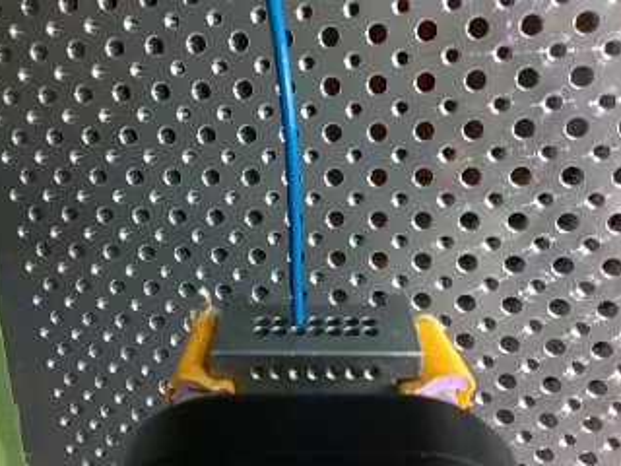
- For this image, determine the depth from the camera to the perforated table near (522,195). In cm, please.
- 25.3 centimetres.
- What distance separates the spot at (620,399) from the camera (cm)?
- 27.3 centimetres.
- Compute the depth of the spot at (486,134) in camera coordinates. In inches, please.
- 9.8 inches.
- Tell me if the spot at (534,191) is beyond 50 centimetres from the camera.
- No.
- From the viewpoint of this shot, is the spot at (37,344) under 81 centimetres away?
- Yes.
